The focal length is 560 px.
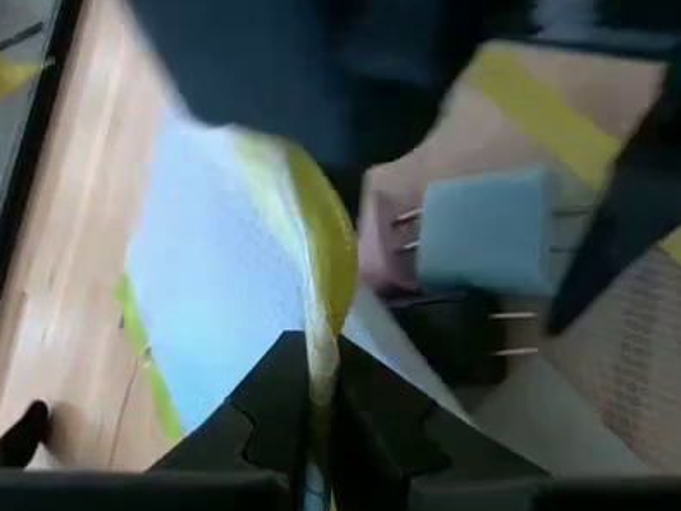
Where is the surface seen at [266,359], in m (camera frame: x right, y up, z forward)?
(-0.012, -0.016, 0.087)

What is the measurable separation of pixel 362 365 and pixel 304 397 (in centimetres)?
1.4

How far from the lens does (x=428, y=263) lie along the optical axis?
0.225 m

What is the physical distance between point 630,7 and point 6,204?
52.5 cm

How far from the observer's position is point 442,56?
7.1 cm

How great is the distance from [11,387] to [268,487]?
48.4 cm

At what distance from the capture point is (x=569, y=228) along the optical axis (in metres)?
0.209

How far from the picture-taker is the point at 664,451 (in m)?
0.180

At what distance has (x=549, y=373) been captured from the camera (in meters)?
0.203

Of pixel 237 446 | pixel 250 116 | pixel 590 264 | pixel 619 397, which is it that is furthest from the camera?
pixel 619 397

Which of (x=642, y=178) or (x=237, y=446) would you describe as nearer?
(x=237, y=446)

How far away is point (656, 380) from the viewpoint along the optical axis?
0.610 feet

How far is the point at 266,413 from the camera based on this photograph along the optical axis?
6.9 centimetres

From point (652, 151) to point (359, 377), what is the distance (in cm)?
6.9

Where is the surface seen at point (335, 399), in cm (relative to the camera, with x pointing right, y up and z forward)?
(-0.1, -2.2, 8.5)

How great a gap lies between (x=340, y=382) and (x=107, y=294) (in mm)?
335

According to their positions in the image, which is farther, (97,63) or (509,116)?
(97,63)

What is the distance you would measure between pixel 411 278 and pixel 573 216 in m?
0.063

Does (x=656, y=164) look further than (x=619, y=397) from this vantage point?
No

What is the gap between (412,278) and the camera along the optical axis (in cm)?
23.2

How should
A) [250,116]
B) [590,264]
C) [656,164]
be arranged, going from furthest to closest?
[590,264] → [656,164] → [250,116]

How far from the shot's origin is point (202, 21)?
0.071m

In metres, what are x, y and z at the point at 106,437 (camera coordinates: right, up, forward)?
(-0.150, -0.116, 0.339)
